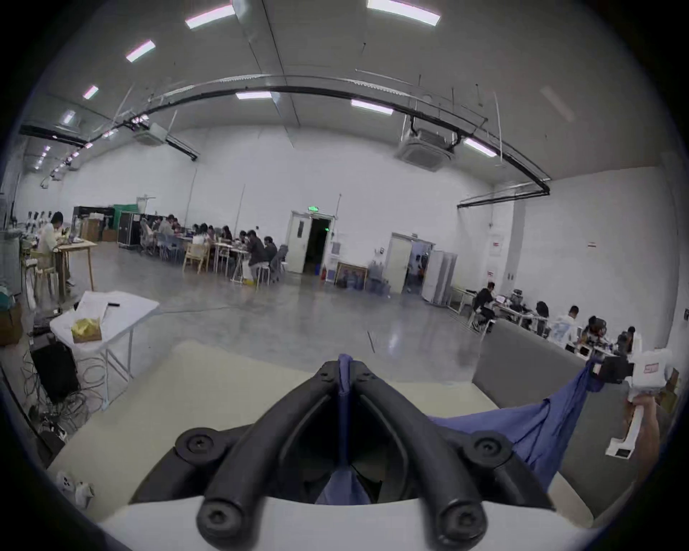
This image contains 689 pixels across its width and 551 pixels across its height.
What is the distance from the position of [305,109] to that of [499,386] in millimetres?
7586

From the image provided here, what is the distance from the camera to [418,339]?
3.332 meters

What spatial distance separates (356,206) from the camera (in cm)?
682.1

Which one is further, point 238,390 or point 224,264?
point 224,264

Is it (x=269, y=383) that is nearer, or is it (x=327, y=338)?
(x=269, y=383)

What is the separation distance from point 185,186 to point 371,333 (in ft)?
28.374

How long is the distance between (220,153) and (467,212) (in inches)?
396.80

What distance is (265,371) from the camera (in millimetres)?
993

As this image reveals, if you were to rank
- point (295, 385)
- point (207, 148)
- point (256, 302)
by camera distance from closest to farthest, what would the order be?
point (295, 385), point (256, 302), point (207, 148)

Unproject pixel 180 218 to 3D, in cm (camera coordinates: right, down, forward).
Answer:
(-655.8, -231.8, 622.6)

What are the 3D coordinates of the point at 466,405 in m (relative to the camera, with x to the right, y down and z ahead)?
(0.724, 0.769, 0.914)

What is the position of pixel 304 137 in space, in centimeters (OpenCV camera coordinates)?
(-144.8, -507.0, 621.6)

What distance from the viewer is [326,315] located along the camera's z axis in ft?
12.062

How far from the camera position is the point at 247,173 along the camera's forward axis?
6.282 m

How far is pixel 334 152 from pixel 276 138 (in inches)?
90.30

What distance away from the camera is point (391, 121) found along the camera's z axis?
5.036 metres

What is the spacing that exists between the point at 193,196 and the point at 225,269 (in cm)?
414.2

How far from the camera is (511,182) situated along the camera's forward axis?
5728 millimetres

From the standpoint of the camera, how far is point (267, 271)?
479.9 centimetres

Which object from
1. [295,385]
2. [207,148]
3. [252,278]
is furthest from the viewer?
[207,148]

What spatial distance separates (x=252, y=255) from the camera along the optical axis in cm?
423.3

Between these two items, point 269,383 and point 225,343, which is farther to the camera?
point 225,343

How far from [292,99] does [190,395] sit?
7.036m
